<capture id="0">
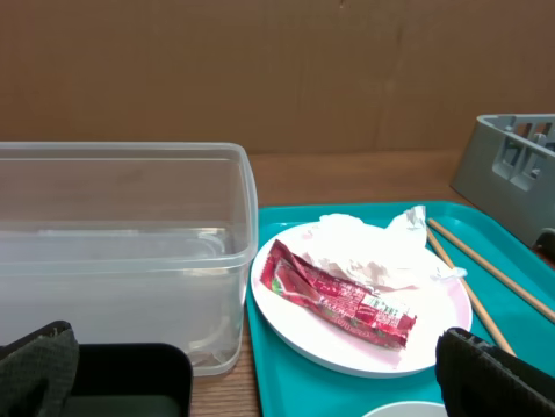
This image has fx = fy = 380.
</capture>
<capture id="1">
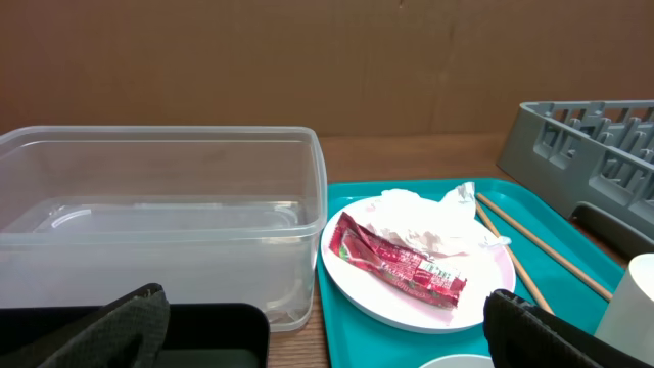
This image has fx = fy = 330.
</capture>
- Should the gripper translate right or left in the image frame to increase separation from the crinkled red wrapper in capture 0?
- Left
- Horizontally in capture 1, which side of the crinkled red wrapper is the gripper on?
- Left
